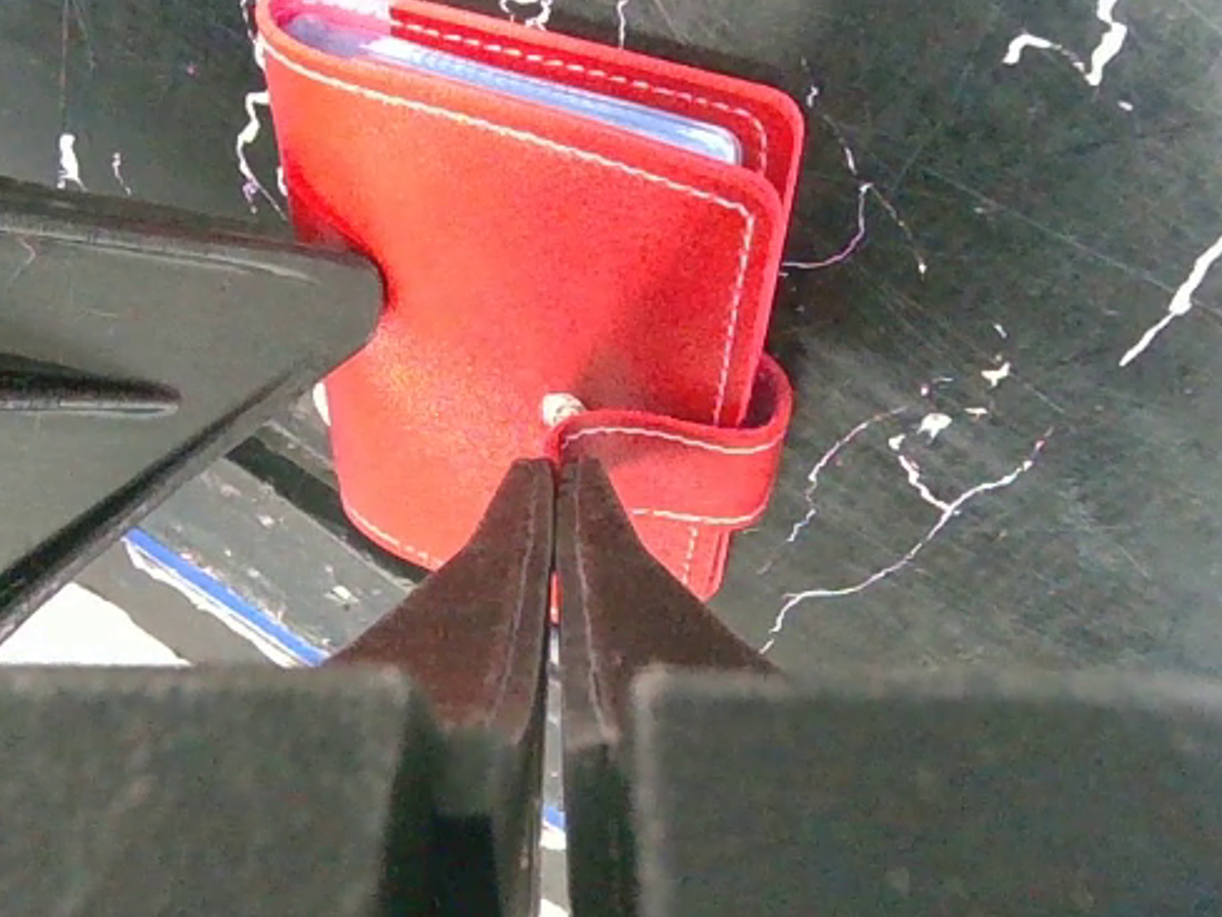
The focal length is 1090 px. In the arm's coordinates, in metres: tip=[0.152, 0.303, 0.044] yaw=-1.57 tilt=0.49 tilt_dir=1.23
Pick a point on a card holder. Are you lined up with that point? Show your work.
Card holder: pixel (572, 244)
Where the gripper would land: (603, 404)
Gap right in the picture ≈ -0.006 m
Gap up in the picture ≈ 0.027 m
Picture right, in the arm's axes = (cos(yaw), sin(yaw)) = (cos(-1.57), sin(-1.57)) = (0.001, -1.000)
Picture up, in the arm's axes = (-sin(yaw), cos(yaw)) = (1.000, 0.001)
Move = gap right × picture right + gap up × picture up = -0.006 × (0.001, -1.000) + 0.027 × (1.000, 0.001) = (0.027, 0.006) m
New position = tip + move = (0.152, 0.303) + (0.027, 0.006) = (0.179, 0.309) m
Length of the move = √(0.027² + 0.006²) = 0.028 m
Lined up (within 0.02 m)? 0.028 ≥ 0.02, so no
